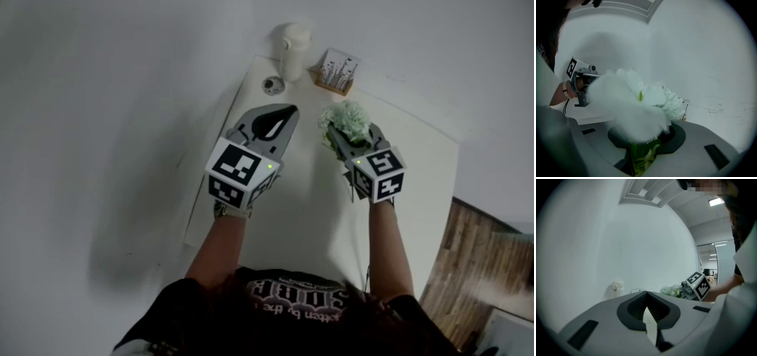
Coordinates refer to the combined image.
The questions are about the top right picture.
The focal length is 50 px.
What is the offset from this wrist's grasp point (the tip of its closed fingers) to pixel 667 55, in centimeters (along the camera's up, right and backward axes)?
(22.9, 11.7, -13.6)

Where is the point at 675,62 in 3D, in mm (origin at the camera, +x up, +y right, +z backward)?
(121, 136, -210)

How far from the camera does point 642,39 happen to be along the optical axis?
1.078 feet

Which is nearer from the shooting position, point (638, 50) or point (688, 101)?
point (688, 101)

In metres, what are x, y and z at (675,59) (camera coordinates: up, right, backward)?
(0.135, 0.135, -0.209)

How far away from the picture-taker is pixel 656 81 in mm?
337

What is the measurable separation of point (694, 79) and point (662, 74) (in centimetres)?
16.1

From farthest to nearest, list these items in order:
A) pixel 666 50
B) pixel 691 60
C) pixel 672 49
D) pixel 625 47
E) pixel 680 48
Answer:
pixel 625 47
pixel 666 50
pixel 672 49
pixel 680 48
pixel 691 60

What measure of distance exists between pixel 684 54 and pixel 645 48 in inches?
11.97

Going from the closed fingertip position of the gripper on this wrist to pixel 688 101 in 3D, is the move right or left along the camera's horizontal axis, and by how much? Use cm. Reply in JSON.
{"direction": "right", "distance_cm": 17.5}

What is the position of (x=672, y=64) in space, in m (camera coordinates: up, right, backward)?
(0.115, 0.125, -0.227)

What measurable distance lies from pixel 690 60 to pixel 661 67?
15.7 cm

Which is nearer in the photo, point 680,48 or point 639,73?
point 680,48

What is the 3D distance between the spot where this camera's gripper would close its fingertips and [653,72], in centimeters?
29.9

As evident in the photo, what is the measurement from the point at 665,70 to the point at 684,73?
10.8cm

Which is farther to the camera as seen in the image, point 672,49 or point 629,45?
point 629,45

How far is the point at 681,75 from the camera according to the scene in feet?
0.650

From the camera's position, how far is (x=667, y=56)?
0.801 feet

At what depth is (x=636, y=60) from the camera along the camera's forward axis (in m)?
0.332

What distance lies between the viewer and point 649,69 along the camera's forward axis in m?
0.383

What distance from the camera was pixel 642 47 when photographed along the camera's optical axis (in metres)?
0.338

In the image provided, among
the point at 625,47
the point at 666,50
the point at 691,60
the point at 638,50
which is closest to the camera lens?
the point at 691,60

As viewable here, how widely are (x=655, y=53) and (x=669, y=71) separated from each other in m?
0.181

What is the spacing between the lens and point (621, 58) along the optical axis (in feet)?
0.914

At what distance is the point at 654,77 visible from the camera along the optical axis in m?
0.351

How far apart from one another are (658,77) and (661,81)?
0.121 ft
